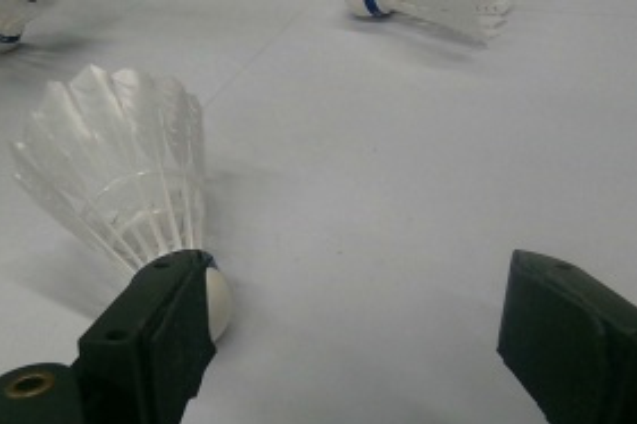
Input: What's the minimum gripper opening that fits around the white shuttlecock @ (107,150)?
Output: 54 millimetres
Input: What's the range from the camera to the white shuttlecock @ (107,150)?
Output: 139 millimetres
